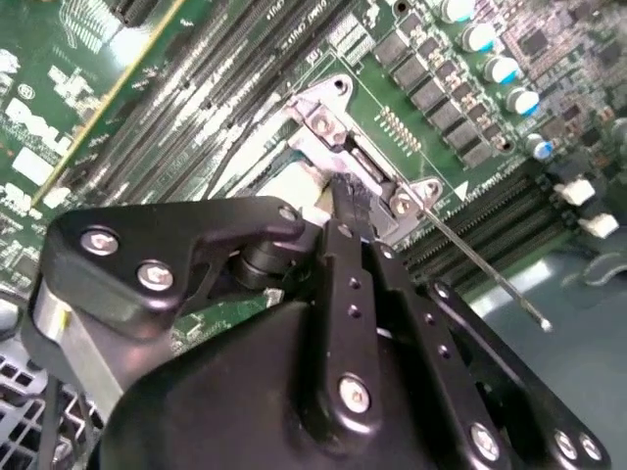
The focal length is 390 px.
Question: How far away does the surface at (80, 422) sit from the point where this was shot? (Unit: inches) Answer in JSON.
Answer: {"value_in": 9.6}

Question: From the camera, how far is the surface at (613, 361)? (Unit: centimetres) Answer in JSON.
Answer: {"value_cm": 13.2}

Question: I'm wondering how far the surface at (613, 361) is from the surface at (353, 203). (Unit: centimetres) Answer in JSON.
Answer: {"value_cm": 10.5}

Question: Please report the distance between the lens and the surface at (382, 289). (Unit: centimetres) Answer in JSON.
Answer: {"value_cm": 10.5}

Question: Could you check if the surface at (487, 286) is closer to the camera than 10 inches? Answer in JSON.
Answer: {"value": true}

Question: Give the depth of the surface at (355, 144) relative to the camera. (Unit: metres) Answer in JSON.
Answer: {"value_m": 0.151}

